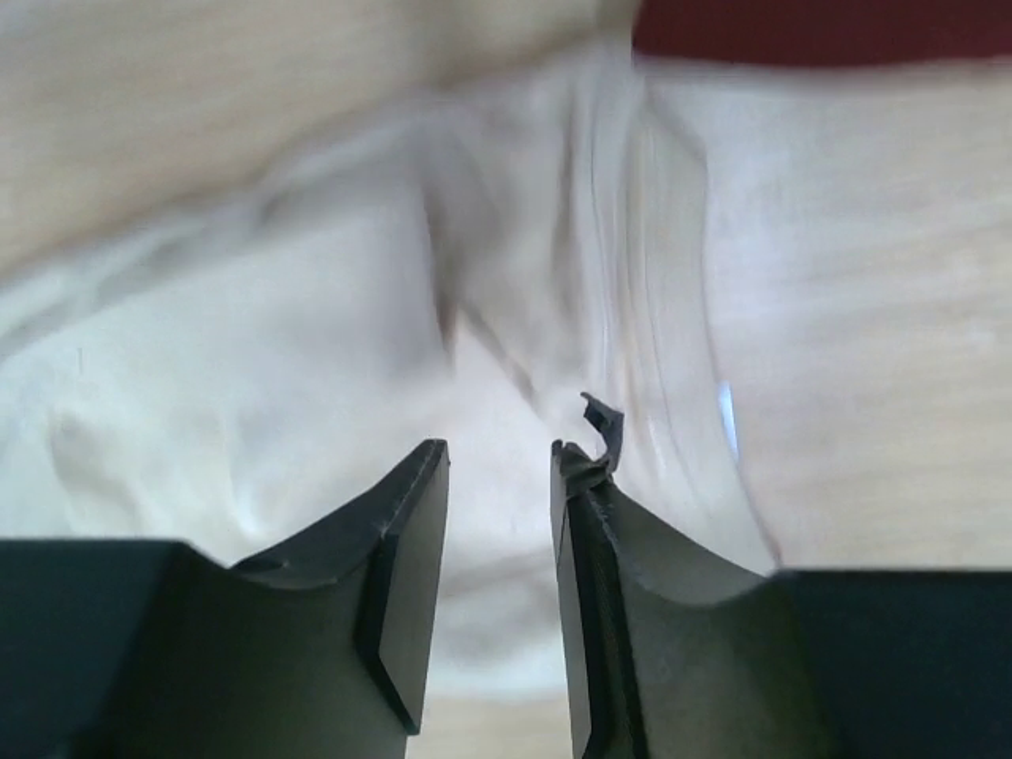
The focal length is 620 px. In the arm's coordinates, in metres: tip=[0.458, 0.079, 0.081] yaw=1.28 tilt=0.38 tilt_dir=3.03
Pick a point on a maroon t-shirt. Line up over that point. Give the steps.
Maroon t-shirt: pixel (764, 32)
Going straight down, the gripper lands at: (513, 345)
Offset right in the picture: about 0.056 m
Offset up in the picture: about 0.090 m
Picture right, in the arm's axes = (cos(yaw), sin(yaw)) = (cos(1.28), sin(1.28)) = (0.287, 0.958)
Picture up, in the arm's axes = (-sin(yaw), cos(yaw)) = (-0.958, 0.287)
Move = offset right * picture right + offset up * picture up = 0.056 * (0.287, 0.958) + 0.090 * (-0.958, 0.287) = (-0.070, 0.079) m
Goal = tip + move = (0.458, 0.079) + (-0.070, 0.079) = (0.388, 0.158) m
Distance to move = sqrt((-0.070)^2 + 0.079^2) = 0.106 m
Lined up already (within 0.02 m)? 0.106 >= 0.02, so no
